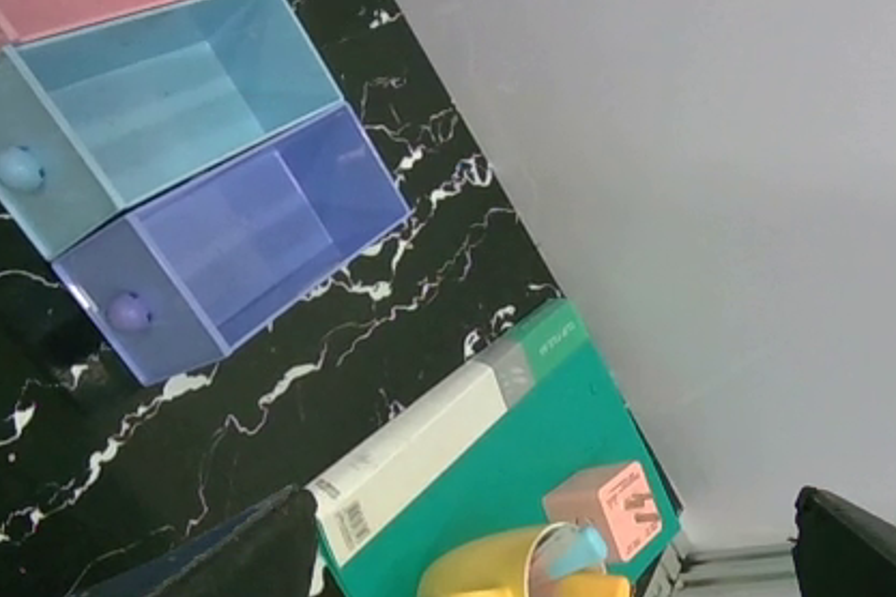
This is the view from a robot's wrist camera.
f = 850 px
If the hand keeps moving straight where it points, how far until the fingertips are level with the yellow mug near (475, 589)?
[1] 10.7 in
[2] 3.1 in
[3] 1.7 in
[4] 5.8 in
[4]
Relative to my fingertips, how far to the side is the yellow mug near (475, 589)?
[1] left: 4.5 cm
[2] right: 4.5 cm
[1]
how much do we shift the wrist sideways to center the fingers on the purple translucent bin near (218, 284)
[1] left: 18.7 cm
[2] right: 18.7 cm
[1]
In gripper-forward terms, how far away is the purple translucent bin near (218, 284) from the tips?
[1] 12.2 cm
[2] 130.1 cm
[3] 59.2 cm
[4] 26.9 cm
[4]
